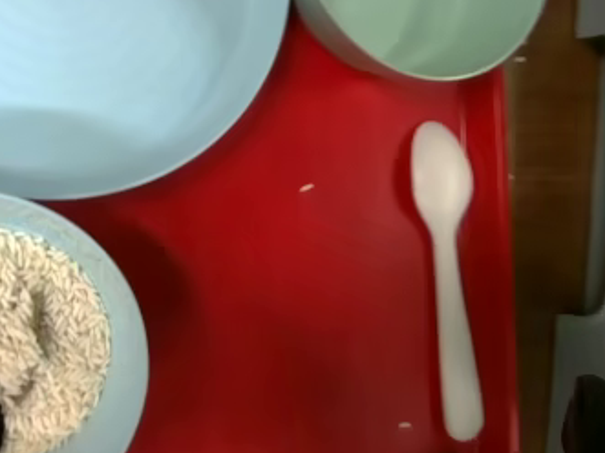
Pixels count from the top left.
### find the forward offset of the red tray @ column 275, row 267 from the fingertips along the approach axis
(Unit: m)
0.155 m.

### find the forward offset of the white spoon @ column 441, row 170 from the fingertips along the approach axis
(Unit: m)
0.194 m.

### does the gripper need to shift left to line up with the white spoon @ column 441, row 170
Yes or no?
No.

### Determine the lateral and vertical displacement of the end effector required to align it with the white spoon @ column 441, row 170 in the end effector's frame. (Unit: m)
Right 0.078 m / down 0.043 m.

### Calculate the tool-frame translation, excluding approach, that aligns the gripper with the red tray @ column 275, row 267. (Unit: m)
Left 0.003 m / down 0.074 m.

